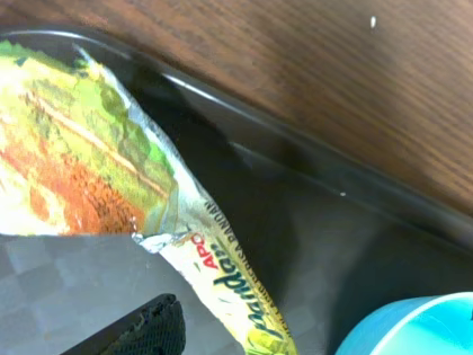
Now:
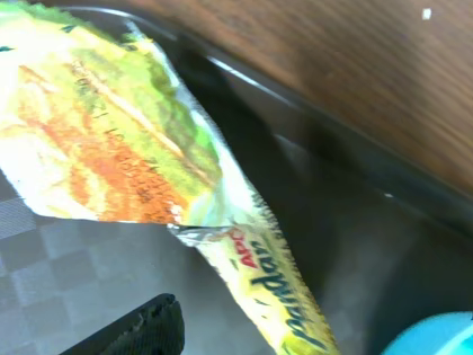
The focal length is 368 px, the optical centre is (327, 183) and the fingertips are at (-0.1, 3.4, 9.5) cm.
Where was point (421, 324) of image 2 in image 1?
[379, 311]
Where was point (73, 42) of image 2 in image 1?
[25, 74]
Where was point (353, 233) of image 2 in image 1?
[311, 231]
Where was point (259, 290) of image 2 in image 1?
[222, 289]
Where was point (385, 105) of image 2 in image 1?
[336, 109]
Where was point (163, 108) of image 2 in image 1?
[116, 129]
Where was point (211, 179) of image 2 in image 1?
[165, 191]
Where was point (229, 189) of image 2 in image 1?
[183, 199]
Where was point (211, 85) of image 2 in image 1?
[167, 98]
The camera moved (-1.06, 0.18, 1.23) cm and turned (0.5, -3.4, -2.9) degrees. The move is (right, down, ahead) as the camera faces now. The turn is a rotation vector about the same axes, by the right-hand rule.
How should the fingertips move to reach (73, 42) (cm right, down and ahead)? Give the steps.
Same point in image 1: (25, 74)
Lens distortion: small
With the camera's turn undone = (25, 74) rotated by (-0.5, 3.4, 2.9) degrees = (66, 68)
Shift in y = 68 − 42 = 26 px
Pixels from centre = 68 − 183 = -115 px
Depth = (focal length × move down − pixels from centre × move ahead) ÷ shift = (368 × 0.18 − (-115) × 1.23) ÷ 26 = (66.24 − (-141.45)) ÷ 26 = 207.69 ÷ 26 = 8.0 cm
Right of the camera = (x − centre x) × depth ÷ focal length = (73 − 327) × 8.0 ÷ 368 = -5.5 cm
Down from the camera = (y − centre y) × depth ÷ focal length = (42 − 183) × 8.0 ÷ 368 = -3.1 cm
Offset = (right, down, depth) − fingertips = (-5.5, -3.1, 8.0) − (-0.1, 3.4, 9.5) = (-5.4, -6.5, -1.5) cm
Would the fingertips close on that exact spot? no
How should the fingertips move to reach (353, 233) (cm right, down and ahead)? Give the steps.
Same point in image 1: (311, 231)
Lens distortion: small
With the camera's turn undone = (311, 231) rotated by (-0.5, 3.4, 2.9) degrees = (330, 234)
Shift in x = 330 − 353 = -23 px
Pixels from centre = 330 − 327 = 3 px
Depth = (focal length × move right − pixels from centre × move ahead) ÷ shift = (368 × (-1.06) − 3 × 1.23) ÷ (-23) = (-390.08 − 3.69) ÷ (-23) = -393.77 ÷ (-23) = 17.1 cm
Right of the camera = (x − centre x) × depth ÷ focal length = (353 − 327) × 17.1 ÷ 368 = 1.2 cm
Down from the camera = (y − centre y) × depth ÷ focal length = (233 − 183) × 17.1 ÷ 368 = 2.3 cm
Offset = (right, down, depth) − fingertips = (1.2, 2.3, 17.1) − (-0.1, 3.4, 9.5) = (1.3, -1.1, 7.6) cm
Would the fingertips close on that exact spot? no
